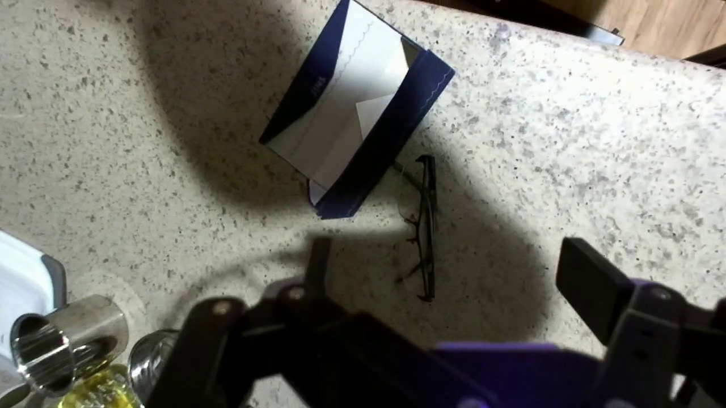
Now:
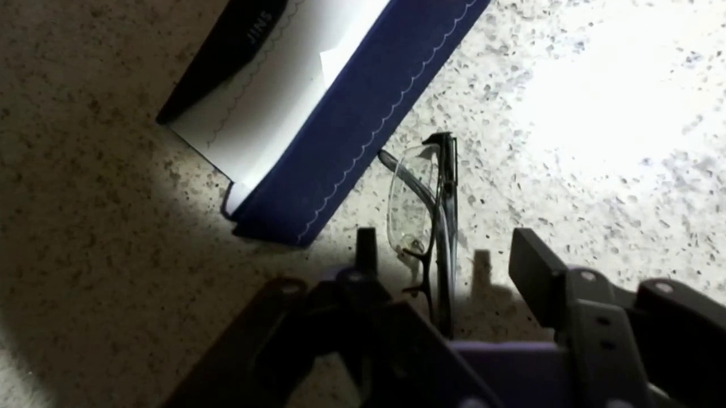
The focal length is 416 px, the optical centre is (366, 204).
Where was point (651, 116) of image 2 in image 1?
[541, 144]
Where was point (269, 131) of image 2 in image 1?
[327, 148]
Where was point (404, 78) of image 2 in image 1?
[404, 126]
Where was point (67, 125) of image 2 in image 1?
[200, 141]
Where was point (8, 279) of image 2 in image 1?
[173, 233]
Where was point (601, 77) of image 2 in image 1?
[515, 121]
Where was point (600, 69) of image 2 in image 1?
[515, 117]
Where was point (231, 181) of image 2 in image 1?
[307, 178]
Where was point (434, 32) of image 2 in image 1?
[420, 101]
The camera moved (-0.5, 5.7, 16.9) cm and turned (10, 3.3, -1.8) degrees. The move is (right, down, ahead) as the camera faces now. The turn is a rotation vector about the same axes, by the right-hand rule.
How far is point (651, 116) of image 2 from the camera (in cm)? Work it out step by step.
In image 1: (541, 144)
Lens distortion: small
With the camera's turn undone = (541, 144) rotated by (-10, -3.3, 1.8) degrees = (513, 223)
Parallax in x = 513 − 651 = -138 px
Pixels from centre = 513 − 366 = 147 px
Depth = (focal length × move right − pixels from centre × move ahead) / parallax = (416 × (-0.5) − 147 × 16.9) / (-138) = (-208 − 2484.3) / (-138) = -2692.3 / (-138) = 19.5 cm
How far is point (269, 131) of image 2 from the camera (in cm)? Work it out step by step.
In image 1: (327, 148)
Lens distortion: small
With the camera's turn undone = (327, 148) rotated by (-10, -3.3, 1.8) degrees = (304, 219)
Parallax in y = 219 − 131 = 88 px
Pixels from centre = 219 − 204 = 15 px
Depth = (focal length × move down − pixels from centre × move ahead) / parallax = (416 × 5.7 − 15 × 16.9) / 88 = (2371.2 − 253.5) / 88 = 2117.7 / 88 = 24.1 cm
